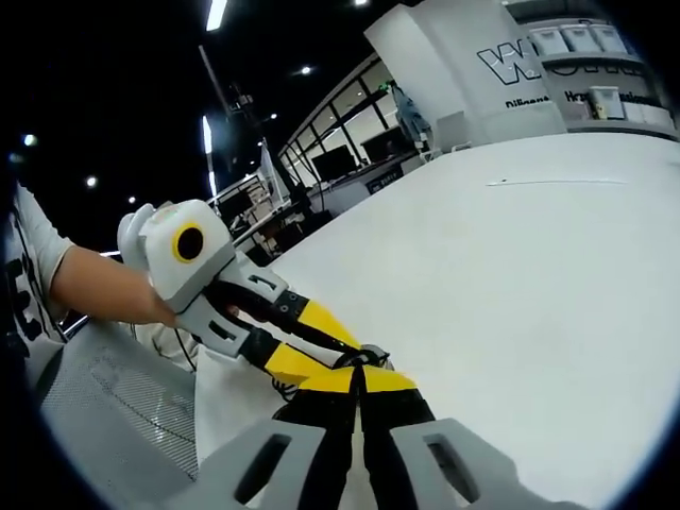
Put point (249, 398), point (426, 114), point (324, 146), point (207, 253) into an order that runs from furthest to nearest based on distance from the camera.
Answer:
point (324, 146)
point (426, 114)
point (249, 398)
point (207, 253)

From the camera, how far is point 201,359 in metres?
0.290

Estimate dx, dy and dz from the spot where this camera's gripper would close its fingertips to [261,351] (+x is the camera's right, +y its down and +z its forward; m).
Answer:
(-0.060, -0.005, 0.003)

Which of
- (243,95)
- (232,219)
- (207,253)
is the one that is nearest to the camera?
(207,253)

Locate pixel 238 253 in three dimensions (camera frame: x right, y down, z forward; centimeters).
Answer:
(-9.9, -0.8, 18.4)

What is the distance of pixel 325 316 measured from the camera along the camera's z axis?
15.5cm

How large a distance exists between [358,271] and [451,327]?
17.3 cm

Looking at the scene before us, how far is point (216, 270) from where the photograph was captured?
0.530 ft

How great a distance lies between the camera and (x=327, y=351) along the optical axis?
19.1 cm

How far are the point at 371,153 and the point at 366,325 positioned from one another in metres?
3.319

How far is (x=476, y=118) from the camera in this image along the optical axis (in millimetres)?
1697

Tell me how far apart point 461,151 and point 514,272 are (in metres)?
0.947

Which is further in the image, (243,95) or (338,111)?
(338,111)

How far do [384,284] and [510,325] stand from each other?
14.6cm

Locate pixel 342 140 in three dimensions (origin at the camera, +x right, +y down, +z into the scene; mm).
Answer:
(-137, -2394, 4005)

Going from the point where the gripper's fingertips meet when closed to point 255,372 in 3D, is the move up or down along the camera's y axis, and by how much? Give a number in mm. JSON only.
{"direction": "down", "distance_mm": 57}

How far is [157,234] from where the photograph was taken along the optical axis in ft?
0.359

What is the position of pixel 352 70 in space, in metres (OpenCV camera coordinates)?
(0.044, -3.252, 2.815)

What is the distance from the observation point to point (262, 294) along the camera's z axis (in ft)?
0.529

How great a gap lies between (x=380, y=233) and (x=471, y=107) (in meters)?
2.319

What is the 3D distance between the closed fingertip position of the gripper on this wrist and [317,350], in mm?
84

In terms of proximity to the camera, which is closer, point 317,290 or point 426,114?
point 317,290

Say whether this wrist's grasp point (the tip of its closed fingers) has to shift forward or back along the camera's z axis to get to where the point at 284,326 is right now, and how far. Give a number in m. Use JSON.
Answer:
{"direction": "forward", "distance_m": 0.035}

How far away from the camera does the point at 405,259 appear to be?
0.271 metres

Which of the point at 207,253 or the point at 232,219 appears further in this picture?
the point at 232,219

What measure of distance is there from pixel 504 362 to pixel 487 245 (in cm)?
14.2

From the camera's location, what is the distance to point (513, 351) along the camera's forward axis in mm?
103
